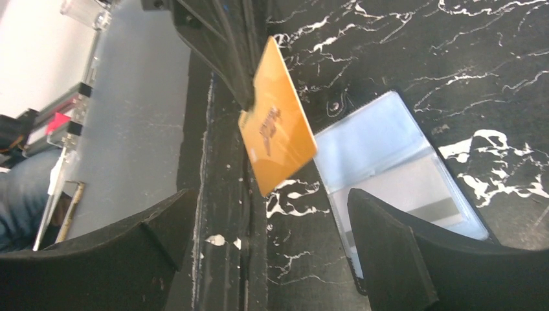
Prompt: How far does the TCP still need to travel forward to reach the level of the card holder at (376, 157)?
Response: 0.076 m.

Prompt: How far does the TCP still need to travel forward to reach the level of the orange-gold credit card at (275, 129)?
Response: 0.015 m.

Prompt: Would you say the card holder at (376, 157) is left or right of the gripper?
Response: Right.

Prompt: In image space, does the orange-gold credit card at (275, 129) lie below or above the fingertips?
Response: Above.

